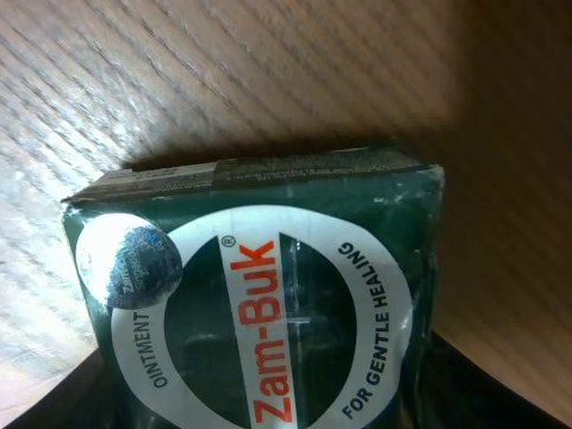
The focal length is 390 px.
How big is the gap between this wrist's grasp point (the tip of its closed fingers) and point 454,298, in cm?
5.1

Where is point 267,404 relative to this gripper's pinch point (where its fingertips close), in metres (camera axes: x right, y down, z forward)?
(0.005, 0.002, -0.021)

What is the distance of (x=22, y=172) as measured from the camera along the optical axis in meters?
0.080

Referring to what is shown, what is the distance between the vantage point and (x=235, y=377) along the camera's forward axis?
0.072 m

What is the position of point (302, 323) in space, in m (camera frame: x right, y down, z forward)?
(0.003, 0.020, 0.070)

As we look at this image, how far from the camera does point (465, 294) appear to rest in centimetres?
9.7

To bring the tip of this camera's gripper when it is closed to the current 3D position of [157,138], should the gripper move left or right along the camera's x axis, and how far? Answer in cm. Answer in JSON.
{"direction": "left", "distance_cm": 1.9}

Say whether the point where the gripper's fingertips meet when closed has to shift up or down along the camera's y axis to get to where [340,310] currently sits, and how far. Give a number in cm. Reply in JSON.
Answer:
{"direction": "up", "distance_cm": 1.7}

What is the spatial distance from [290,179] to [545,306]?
0.077m

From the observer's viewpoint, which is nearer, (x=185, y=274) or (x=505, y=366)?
(x=185, y=274)

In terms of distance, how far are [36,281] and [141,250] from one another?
0.156 ft

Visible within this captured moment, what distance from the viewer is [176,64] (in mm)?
74

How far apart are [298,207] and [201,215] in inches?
0.62

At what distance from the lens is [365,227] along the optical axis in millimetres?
65

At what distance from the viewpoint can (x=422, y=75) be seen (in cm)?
7.8

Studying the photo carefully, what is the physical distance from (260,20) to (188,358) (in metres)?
0.064

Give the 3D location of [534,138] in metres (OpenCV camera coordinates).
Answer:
(0.051, -0.016, 0.084)

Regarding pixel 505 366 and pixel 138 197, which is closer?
pixel 138 197

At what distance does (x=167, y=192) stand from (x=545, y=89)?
0.249 ft

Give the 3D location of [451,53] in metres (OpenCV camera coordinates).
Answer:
(0.032, -0.031, 0.077)

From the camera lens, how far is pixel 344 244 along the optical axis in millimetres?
66

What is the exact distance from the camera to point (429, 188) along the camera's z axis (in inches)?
2.54

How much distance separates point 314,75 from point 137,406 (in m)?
0.073

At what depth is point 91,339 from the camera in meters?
0.097
